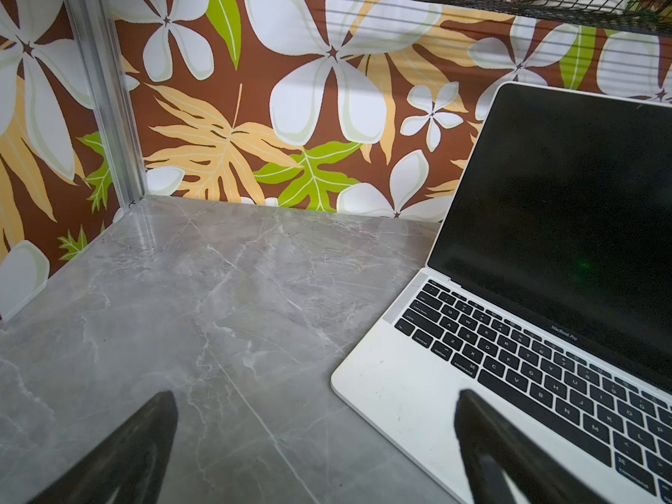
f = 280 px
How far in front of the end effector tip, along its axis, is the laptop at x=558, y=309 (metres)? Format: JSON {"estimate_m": 0.175}
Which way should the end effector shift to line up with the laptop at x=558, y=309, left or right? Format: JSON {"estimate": "right"}
